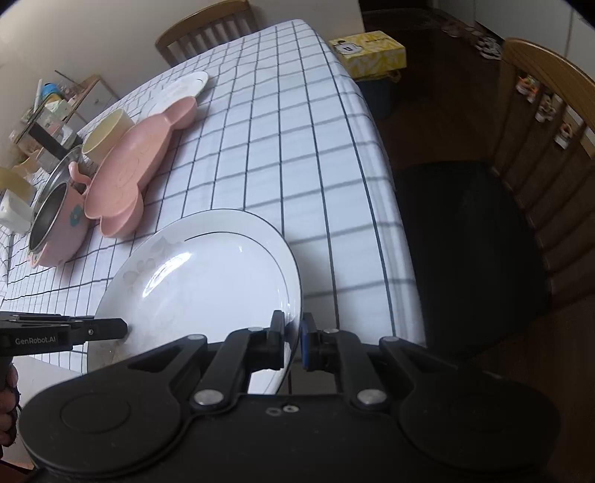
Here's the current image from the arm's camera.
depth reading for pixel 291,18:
90 cm
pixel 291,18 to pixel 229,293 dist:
128 cm
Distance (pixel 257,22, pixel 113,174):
103 cm
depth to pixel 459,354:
41 cm
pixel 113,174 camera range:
37 cm
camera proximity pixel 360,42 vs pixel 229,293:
Pixel 229,293
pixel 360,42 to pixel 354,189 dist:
115 cm
